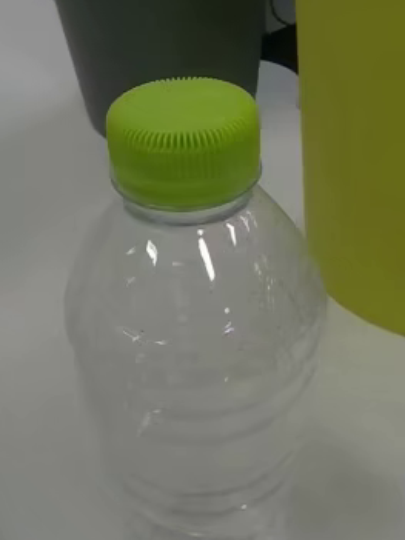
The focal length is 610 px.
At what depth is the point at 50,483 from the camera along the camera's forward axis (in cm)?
28.5

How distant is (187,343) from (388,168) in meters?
0.184

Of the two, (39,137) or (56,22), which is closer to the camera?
(39,137)

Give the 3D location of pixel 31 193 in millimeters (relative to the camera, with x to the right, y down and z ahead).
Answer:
(-136, -61, 482)

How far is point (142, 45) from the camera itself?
17.93 inches

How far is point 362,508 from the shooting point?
0.878ft

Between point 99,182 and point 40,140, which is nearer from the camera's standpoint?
point 99,182

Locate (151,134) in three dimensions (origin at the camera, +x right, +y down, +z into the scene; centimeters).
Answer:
(-0.9, -2.5, 11.3)

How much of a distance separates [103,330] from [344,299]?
24.9 cm

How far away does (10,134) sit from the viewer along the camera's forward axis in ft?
1.842

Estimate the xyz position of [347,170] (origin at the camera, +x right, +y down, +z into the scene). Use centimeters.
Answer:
(7.1, -4.9, 29.9)

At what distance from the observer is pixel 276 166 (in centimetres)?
49.1

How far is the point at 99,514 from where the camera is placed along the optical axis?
272 millimetres

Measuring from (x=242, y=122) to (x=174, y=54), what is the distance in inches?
14.66

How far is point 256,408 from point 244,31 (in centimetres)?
40.3

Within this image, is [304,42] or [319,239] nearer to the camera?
[304,42]

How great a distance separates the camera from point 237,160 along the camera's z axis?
0.383ft

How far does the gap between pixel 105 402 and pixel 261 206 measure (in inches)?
2.34

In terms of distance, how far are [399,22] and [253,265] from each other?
0.501ft

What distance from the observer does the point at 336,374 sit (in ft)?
1.070

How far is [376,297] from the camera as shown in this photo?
338 millimetres

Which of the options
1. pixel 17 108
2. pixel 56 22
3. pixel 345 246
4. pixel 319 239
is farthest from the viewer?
pixel 56 22

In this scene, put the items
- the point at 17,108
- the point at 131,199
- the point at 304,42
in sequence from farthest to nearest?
the point at 17,108 → the point at 304,42 → the point at 131,199
